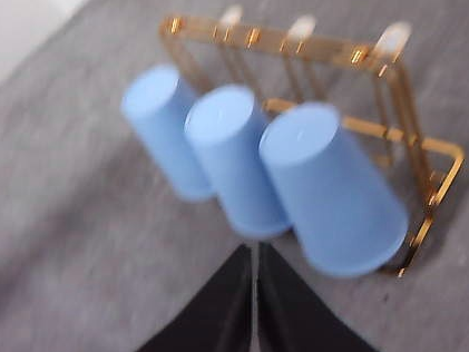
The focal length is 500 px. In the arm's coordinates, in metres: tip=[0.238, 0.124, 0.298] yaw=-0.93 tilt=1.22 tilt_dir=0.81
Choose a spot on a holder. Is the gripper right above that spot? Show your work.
Holder: at (379, 58)
Where the gripper would land: below the picture
Offset right in the picture ≈ 0.041 m
Offset up in the picture ≈ 0.189 m
Picture right, in the arm's axes = (cos(yaw), sin(yaw)) = (cos(-0.93), sin(-0.93)) = (0.598, -0.802)
Picture up, in the arm's axes = (-sin(yaw), cos(yaw)) = (0.802, 0.598)
Move = offset right · picture right + offset up · picture up = 0.041 · (0.598, -0.802) + 0.189 · (0.802, 0.598) = (0.176, 0.080) m
New position = tip + move = (0.238, 0.124) + (0.176, 0.080) = (0.414, 0.204) m
Distance to move = √(0.176² + 0.080²) = 0.193 m
Lined up (within 0.02 m)? 0.193 ≥ 0.02, so no
